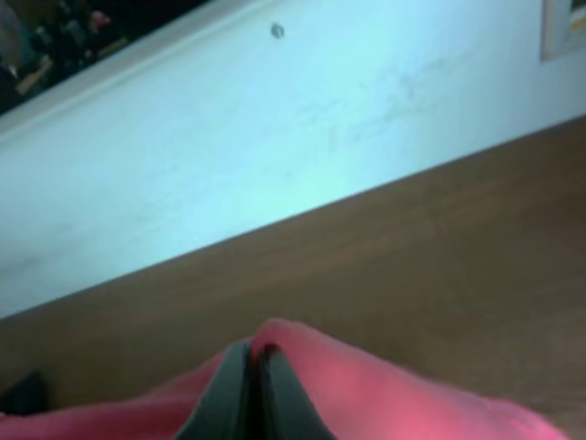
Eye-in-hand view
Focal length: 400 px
[INFO] 3D dist point (382, 20) to point (88, 295) (cm): 78.0
[INFO] point (382, 20)-to-point (88, 295) depth gap (cm): 28.2
[INFO] nearer of point (424, 282) and point (230, 212): point (424, 282)
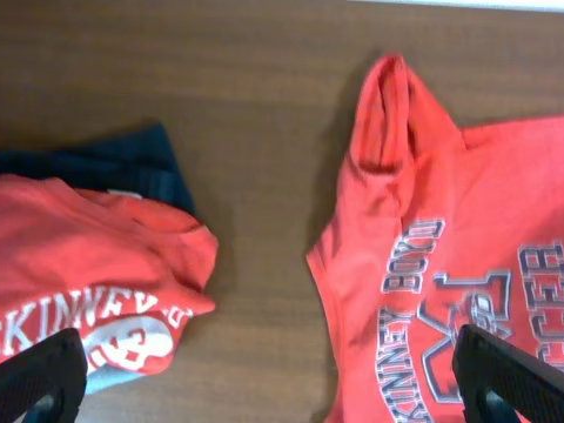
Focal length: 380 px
[INFO] 3D dist point (52, 155) to point (291, 222) (cm): 28.8
[INFO] nearer of point (123, 356) and point (67, 79): point (123, 356)
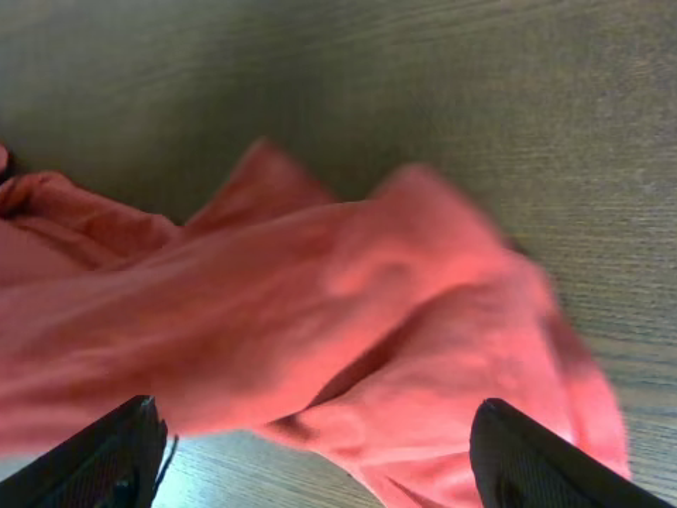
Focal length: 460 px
[INFO] 3D dist point (598, 294) to point (303, 167) (cm): 15.8
[INFO] nearer of point (61, 62) and point (270, 342): point (270, 342)
